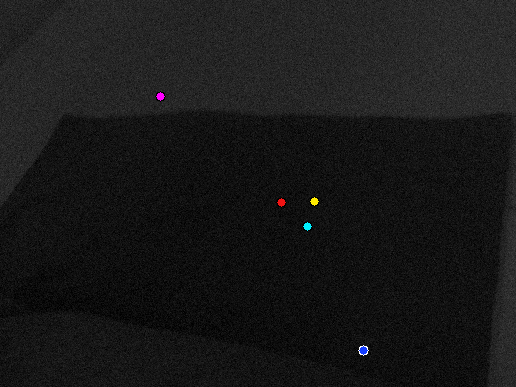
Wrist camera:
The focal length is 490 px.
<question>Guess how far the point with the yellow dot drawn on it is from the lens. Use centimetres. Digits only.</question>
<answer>43.1</answer>
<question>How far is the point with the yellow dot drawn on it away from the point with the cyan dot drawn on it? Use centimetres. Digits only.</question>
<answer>2.7</answer>
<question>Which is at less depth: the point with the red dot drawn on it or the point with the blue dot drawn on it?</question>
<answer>point with the blue dot drawn on it</answer>
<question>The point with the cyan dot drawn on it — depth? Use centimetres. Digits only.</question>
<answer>41.7</answer>
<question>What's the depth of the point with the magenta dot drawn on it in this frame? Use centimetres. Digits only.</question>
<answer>61.3</answer>
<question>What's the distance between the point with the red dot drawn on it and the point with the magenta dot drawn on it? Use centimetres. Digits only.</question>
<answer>25.9</answer>
